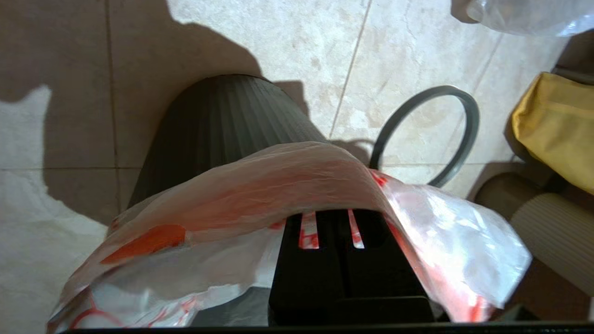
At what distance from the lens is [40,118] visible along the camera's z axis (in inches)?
12.81

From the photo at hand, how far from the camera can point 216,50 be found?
36.0cm

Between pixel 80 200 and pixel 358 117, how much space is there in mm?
417

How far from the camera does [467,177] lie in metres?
0.722

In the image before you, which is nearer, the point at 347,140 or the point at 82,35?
the point at 82,35

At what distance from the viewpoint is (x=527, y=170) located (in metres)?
0.813

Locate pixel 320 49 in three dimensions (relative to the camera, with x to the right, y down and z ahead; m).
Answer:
(0.035, -0.170, 0.410)

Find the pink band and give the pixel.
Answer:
(278, 185)

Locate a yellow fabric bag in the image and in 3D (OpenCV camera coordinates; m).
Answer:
(552, 120), at (0.528, -0.108, 0.605)

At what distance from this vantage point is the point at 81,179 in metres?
0.375

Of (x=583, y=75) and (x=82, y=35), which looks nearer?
(x=82, y=35)

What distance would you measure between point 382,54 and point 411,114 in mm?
138

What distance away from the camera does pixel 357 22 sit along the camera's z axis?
410mm

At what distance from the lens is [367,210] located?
0.102 meters

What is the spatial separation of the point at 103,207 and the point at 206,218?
36.7 cm

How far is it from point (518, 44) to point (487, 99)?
107mm

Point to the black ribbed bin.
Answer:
(217, 120)

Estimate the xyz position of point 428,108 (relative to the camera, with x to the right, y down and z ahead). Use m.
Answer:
(0.244, -0.119, 0.549)

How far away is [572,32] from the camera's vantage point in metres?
0.360

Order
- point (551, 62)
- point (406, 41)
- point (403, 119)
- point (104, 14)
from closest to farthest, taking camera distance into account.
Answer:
point (104, 14)
point (406, 41)
point (403, 119)
point (551, 62)
